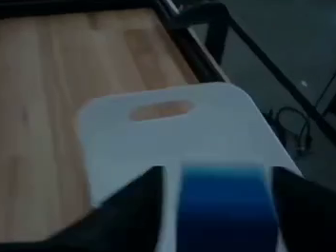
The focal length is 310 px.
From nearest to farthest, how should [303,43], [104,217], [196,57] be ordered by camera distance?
[104,217] → [196,57] → [303,43]

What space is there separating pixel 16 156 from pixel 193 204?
0.25m

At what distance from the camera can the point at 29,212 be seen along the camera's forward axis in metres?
0.26

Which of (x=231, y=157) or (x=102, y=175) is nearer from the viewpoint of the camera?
(x=102, y=175)

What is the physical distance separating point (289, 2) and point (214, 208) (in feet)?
9.21

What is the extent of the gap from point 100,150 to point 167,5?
326mm

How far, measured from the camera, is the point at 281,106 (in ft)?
5.28

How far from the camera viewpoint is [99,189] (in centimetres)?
21.0

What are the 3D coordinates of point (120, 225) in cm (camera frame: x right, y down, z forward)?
(-1.0, 2.1, 6.6)

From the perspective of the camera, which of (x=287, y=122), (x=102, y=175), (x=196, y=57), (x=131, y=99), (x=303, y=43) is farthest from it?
(x=303, y=43)

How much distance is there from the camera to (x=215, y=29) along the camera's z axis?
1.496ft

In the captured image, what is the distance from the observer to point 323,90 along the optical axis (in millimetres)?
1717

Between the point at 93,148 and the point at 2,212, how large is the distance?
9.8cm

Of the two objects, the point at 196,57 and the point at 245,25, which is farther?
the point at 245,25

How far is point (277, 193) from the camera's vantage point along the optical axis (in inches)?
3.78

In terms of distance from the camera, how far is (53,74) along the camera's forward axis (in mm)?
374

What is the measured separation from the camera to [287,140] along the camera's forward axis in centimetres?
142.5

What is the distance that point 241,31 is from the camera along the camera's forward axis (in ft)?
6.95

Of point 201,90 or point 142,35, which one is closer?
point 201,90

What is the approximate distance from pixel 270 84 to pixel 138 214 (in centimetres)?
177.7

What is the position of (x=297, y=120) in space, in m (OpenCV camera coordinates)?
(0.654, -0.029, 1.521)

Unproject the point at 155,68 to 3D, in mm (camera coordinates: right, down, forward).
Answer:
(-15, -72, 396)

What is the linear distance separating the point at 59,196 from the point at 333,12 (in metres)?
2.79
